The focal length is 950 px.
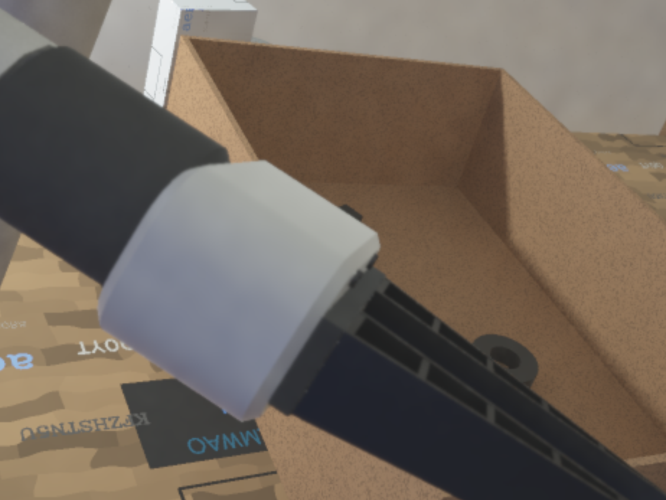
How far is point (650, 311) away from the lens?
0.915 metres

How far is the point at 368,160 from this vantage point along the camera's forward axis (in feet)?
3.746

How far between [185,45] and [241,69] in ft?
0.248

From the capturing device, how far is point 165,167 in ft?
0.780

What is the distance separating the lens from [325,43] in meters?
1.502

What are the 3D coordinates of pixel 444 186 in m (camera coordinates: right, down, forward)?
(0.143, -0.082, 1.212)

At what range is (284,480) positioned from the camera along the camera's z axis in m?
0.733

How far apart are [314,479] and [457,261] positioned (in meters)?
0.442

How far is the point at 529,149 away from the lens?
108.4 centimetres

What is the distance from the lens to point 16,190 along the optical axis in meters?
0.241

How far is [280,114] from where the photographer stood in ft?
3.466

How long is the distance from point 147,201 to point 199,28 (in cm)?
80.7

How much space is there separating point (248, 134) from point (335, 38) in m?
0.501

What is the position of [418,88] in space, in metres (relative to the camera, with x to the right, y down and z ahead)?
(0.100, -0.189, 1.104)

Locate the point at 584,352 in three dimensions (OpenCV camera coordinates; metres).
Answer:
(0.264, 0.107, 0.985)

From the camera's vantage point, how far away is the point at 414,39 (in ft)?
5.139
